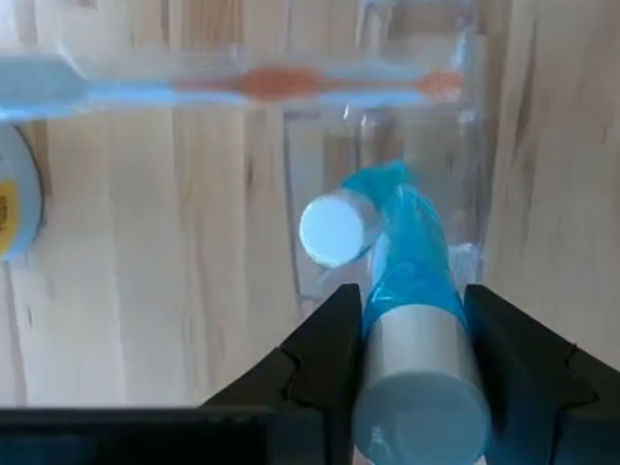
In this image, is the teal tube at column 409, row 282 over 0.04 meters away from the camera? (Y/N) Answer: Y
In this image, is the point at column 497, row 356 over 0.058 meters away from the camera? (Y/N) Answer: Y
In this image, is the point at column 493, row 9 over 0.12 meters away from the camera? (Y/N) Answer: Y
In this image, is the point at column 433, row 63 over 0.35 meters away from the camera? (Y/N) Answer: N
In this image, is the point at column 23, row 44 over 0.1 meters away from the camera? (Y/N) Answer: Y
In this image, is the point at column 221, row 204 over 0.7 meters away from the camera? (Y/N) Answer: N
